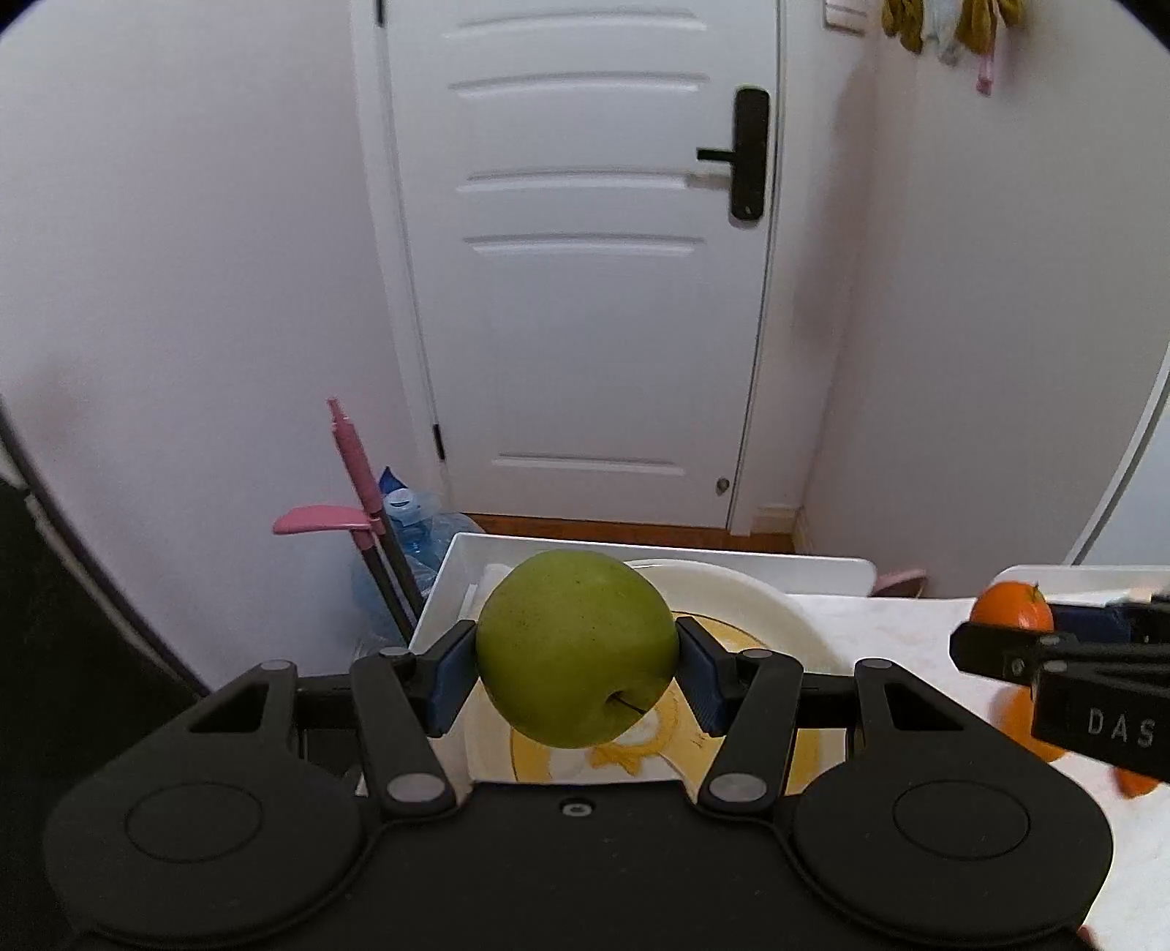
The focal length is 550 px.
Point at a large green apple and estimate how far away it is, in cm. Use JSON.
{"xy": [575, 635], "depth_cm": 11.9}
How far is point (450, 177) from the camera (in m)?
0.930
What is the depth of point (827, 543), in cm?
115.3
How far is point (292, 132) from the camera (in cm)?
65.2
